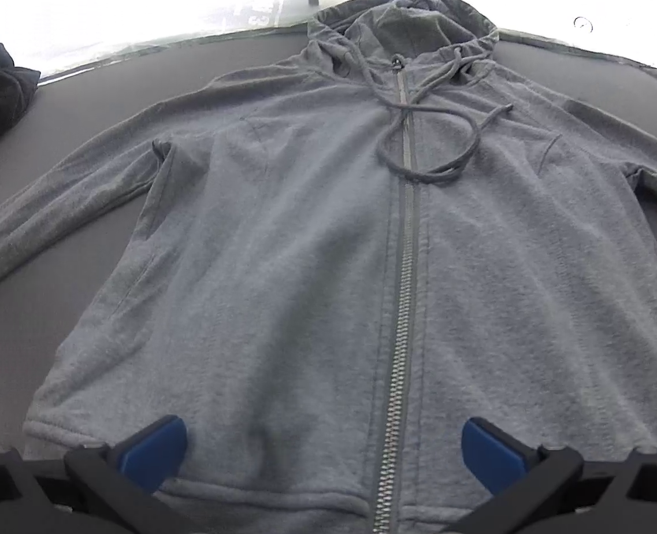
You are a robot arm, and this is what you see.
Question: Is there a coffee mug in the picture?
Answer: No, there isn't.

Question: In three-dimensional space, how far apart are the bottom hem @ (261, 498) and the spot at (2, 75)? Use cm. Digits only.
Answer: 66.9

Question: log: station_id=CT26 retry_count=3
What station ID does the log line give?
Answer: CT26

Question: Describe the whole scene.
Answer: A grey hooded jacket with a metal front zipper and a drawstring lies spread out on a grey surface. Two gripper fingers with blue pads reach in at the bottom edge of the view. A bit of dark fabric sits at the left edge, and the area beyond the surface is very bright.

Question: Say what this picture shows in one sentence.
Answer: A grey zip-up hoodie is laid out flat on a grey surface in front of a gripper with blue-padded fingers.

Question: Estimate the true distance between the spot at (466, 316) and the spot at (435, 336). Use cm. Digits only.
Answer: 2.0

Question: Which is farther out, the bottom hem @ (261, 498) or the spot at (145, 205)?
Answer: spot at (145, 205)

